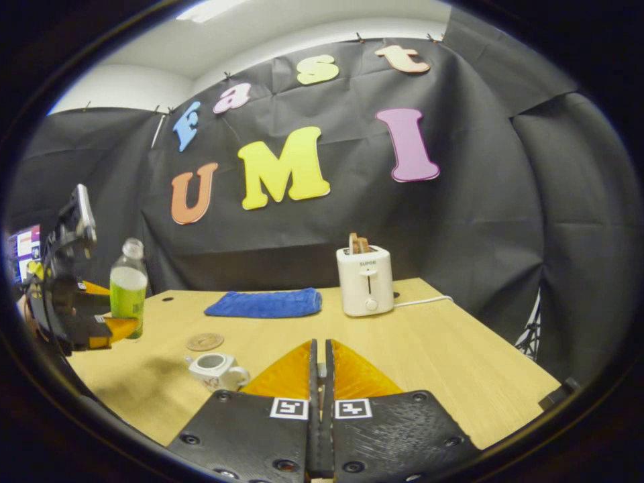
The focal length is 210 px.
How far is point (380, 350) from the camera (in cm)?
32.3
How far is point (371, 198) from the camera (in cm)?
64.4
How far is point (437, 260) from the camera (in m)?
0.63
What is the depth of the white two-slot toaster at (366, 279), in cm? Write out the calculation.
Real size ≈ 12.3 cm
Edge pixels: (339, 283), (392, 277)
Apparent size = √((392 - 339)² + (283 - 277)²) = 53 px
Distance = focal length · real size / apparent size = 210 · 12.3 / 53 = 48.7 cm
